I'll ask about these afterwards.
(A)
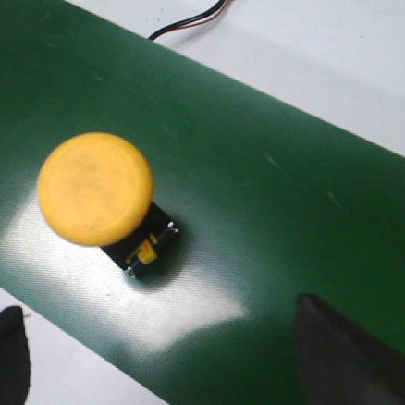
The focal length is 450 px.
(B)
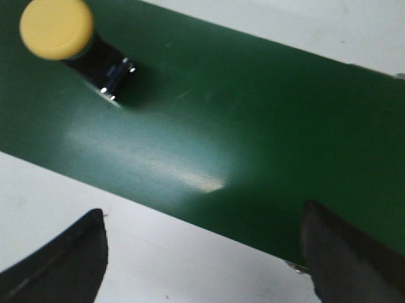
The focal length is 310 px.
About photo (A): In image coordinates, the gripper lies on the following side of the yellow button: right.
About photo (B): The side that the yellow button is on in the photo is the left.
